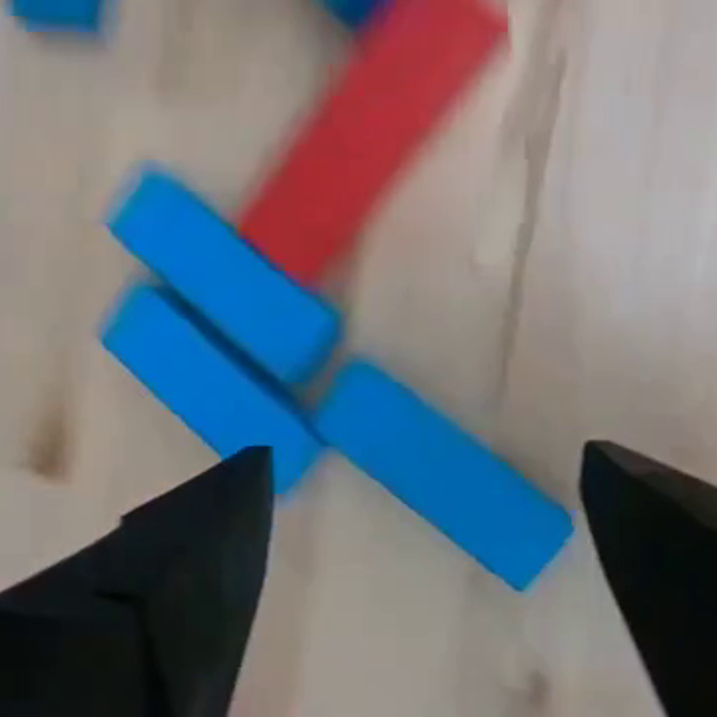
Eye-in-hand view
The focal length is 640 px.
<question>To wedge a folded napkin into the gap between the red block seen at (x=429, y=42) and the small rectangular block seen at (x=269, y=315), which side of the red block seen at (x=429, y=42) should it go against, from the camera's view: left or right?</question>
<answer>Left</answer>
<question>If a tape measure were stretched from the red block seen at (x=429, y=42) to the small rectangular block seen at (x=269, y=315), which way would it unroll in the image, right or left?</question>
<answer>Left</answer>
<question>If you slide a card upward over the picture from the bottom, which of the red block seen at (x=429, y=42) or the small rectangular block seen at (x=269, y=315) disappears sooner?</question>
<answer>The small rectangular block</answer>
